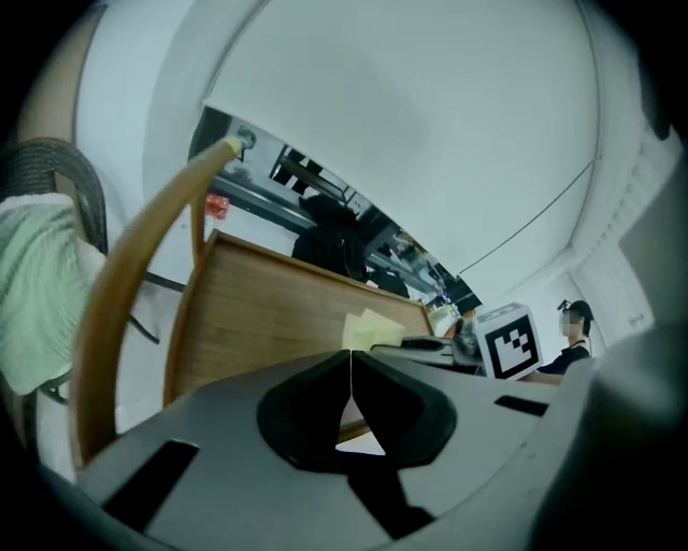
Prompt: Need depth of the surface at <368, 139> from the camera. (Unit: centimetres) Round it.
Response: 43 cm, roughly.

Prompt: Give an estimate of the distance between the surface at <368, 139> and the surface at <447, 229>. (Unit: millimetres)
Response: That's roughly 627 mm.

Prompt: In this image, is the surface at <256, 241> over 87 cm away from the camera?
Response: Nope

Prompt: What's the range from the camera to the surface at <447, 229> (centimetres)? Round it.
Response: The camera is 79 cm from the surface at <447, 229>.

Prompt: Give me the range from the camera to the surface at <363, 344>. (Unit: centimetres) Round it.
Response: I'd say 20 cm.

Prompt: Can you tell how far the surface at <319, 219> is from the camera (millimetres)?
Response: It's about 892 mm away.

